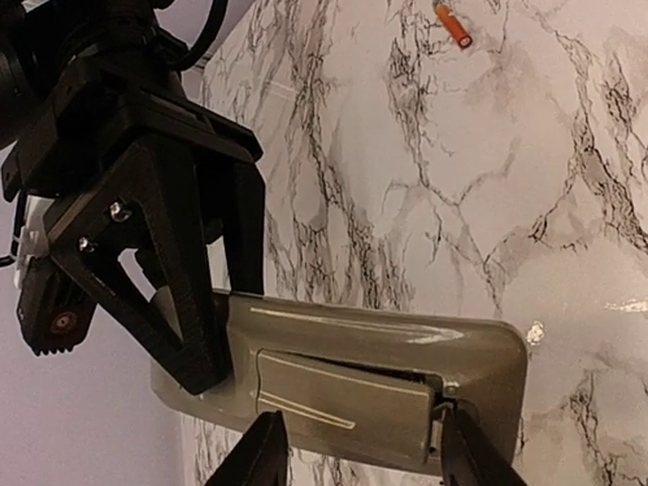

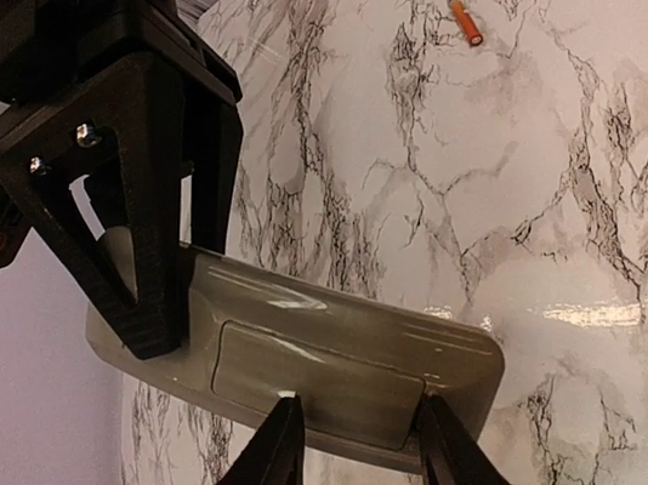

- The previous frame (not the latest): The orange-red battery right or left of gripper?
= right
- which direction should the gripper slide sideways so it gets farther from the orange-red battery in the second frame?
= left
